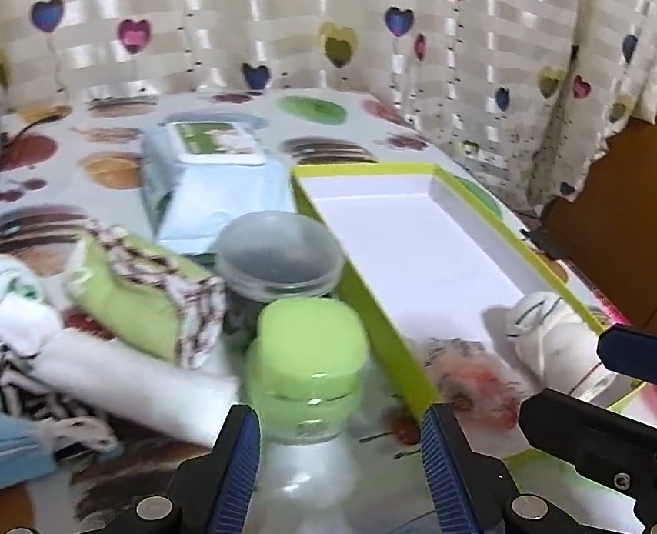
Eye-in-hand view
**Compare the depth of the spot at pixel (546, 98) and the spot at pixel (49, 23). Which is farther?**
the spot at pixel (546, 98)

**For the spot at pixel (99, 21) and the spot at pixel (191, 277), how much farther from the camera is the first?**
264 mm

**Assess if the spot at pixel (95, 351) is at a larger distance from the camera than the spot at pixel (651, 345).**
yes

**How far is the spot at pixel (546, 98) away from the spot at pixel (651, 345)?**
904 mm

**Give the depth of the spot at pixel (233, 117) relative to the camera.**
546 mm

